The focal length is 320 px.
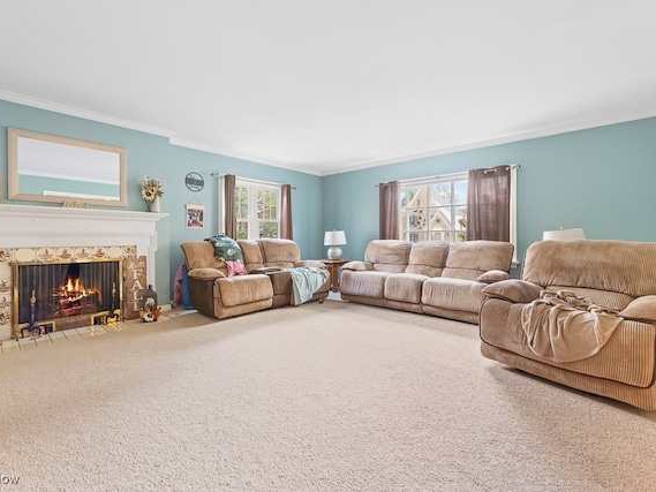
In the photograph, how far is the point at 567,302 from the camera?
242 cm

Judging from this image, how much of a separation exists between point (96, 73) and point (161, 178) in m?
1.81

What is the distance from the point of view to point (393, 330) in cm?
358

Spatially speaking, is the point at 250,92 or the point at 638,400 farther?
the point at 250,92

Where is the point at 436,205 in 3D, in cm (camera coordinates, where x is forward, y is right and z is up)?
(561, 187, 70)

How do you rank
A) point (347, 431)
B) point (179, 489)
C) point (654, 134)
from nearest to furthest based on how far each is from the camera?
1. point (179, 489)
2. point (347, 431)
3. point (654, 134)

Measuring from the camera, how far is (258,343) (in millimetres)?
3095

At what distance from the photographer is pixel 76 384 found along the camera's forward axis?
87.4 inches

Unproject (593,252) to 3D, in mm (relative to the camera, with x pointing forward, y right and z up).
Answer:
(2848, 2307, -60)

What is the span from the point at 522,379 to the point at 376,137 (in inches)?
143

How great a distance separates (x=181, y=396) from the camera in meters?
2.05

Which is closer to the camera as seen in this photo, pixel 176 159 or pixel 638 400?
pixel 638 400

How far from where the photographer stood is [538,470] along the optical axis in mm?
1408

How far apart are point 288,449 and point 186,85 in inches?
128

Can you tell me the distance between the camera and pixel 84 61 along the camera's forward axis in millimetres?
2706

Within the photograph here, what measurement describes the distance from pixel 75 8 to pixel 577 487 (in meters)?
3.71

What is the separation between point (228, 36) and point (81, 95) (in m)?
2.10

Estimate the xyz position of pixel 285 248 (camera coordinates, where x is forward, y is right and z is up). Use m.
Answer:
(5.52, -0.73, -0.04)

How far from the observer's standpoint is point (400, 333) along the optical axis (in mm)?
3450

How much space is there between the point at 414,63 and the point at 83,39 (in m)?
2.59

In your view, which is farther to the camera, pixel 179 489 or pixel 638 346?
pixel 638 346

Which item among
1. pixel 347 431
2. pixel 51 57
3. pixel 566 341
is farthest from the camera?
pixel 51 57

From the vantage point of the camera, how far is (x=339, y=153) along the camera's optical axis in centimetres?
570
